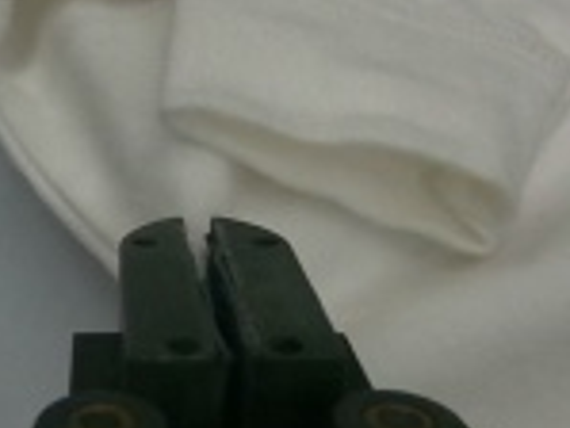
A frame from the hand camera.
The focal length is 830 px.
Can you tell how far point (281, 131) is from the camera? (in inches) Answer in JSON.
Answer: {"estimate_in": 5.7}
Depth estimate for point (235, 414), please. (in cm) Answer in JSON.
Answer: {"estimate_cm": 8.1}
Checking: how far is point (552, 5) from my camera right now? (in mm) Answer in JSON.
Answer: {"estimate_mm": 191}
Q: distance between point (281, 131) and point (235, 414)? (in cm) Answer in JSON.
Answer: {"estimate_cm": 7.1}
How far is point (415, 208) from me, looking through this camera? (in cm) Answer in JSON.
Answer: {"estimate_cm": 15.9}
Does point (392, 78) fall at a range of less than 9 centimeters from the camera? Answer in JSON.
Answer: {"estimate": false}
